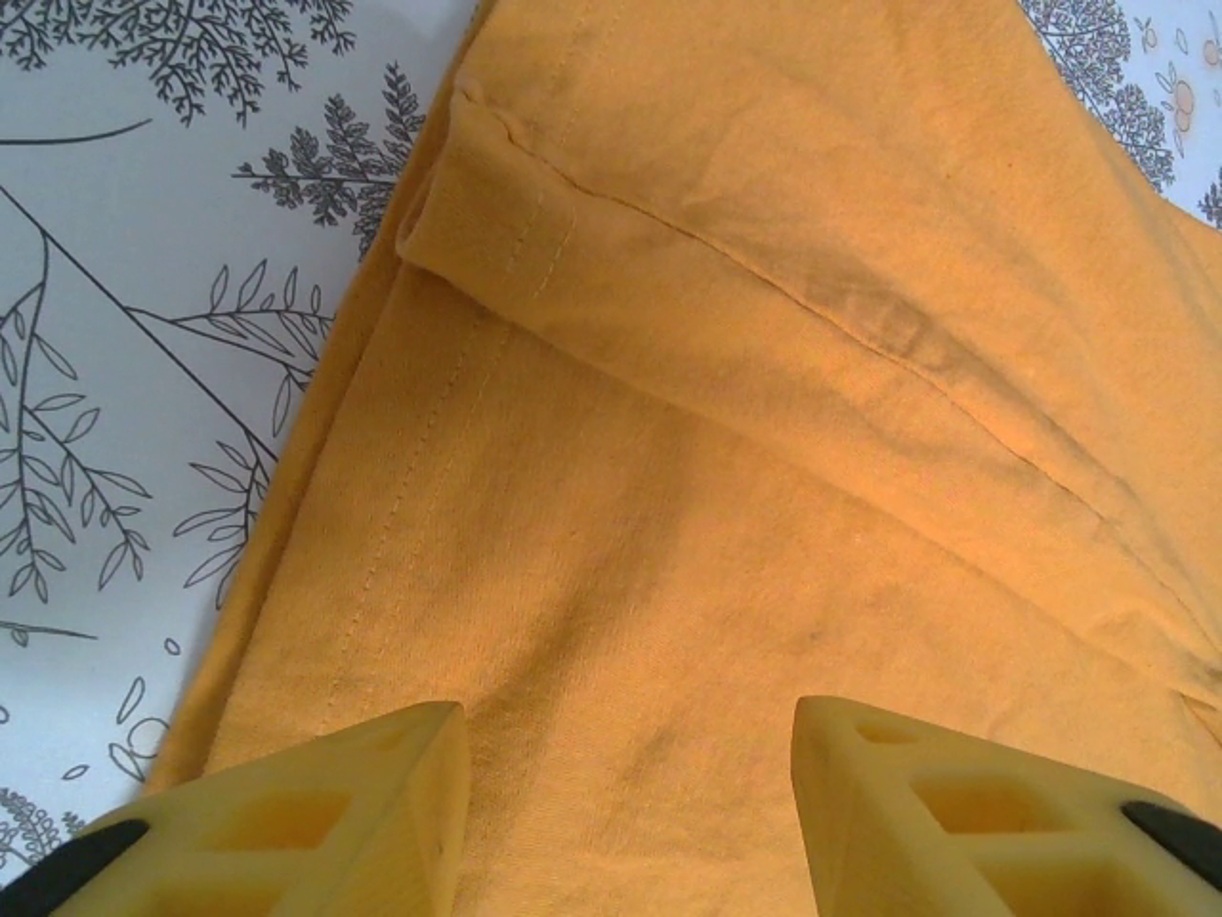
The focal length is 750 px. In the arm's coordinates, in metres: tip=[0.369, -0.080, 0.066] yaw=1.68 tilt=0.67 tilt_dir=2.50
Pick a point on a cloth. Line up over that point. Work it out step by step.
Cloth: pixel (753, 381)
Going straight down, the gripper lands at: (504, 654)
Offset right in the picture ≈ 0.054 m
Offset up in the picture ≈ 0.052 m
Picture right, in the arm's axes = (cos(yaw), sin(yaw)) = (cos(1.68), sin(1.68)) = (-0.109, 0.994)
Picture up, in the arm's axes = (-sin(yaw), cos(yaw)) = (-0.994, -0.109)
Move = offset right × picture right + offset up × picture up = 0.054 × (-0.109, 0.994) + 0.052 × (-0.994, -0.109) = (-0.058, 0.048) m
Target = tip + move = (0.369, -0.080) + (-0.058, 0.048) = (0.311, -0.032) m
Length of the move = √((-0.058)² + 0.048²) = 0.075 m
Lined up before the move (within 0.02 m)? 0.075 ≥ 0.02, so no
